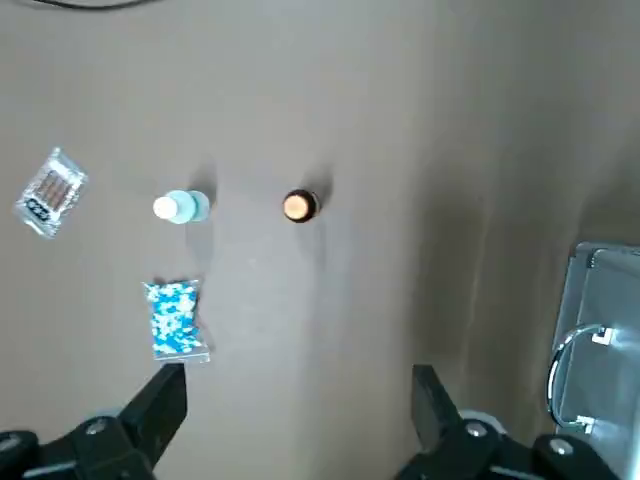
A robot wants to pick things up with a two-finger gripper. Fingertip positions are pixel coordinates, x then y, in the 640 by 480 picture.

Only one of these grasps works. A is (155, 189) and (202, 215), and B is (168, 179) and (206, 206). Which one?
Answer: A

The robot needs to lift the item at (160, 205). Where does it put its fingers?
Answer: [[165, 231], [192, 184]]

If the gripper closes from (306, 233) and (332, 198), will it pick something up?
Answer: No

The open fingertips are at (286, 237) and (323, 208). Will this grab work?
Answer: No

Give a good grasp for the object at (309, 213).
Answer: [[298, 181], [305, 229]]

